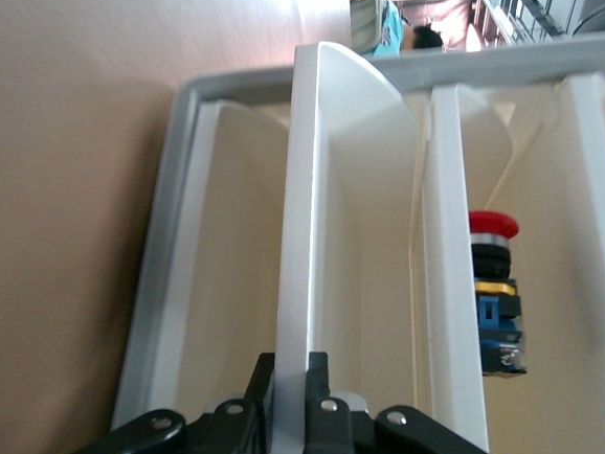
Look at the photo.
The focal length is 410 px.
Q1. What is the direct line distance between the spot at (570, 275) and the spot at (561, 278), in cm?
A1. 0.9 cm

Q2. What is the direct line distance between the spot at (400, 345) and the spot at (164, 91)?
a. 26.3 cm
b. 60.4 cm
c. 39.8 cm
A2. a.

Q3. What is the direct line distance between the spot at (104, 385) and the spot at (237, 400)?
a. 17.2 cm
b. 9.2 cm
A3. b.

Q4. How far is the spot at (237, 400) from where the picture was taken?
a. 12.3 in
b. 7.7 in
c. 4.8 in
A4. c.

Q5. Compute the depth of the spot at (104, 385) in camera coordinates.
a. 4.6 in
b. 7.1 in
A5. b.

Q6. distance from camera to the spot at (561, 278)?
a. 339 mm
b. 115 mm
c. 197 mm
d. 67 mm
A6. c.

